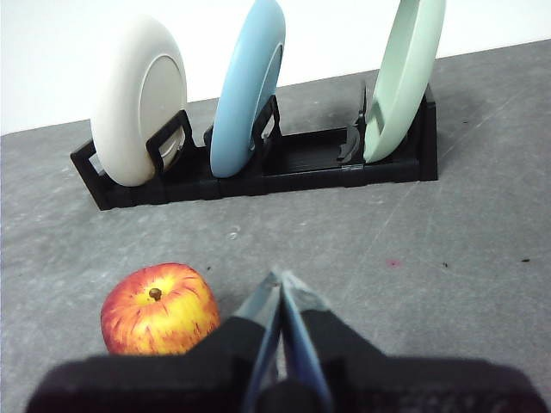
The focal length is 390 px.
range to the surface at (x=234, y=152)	39.3 centimeters
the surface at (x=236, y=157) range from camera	39.9 centimeters
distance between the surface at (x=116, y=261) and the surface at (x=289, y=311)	33.3 centimeters
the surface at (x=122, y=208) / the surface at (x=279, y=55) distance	26.4 centimeters
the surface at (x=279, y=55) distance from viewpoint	41.6 centimeters
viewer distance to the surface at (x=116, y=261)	38.9 centimeters
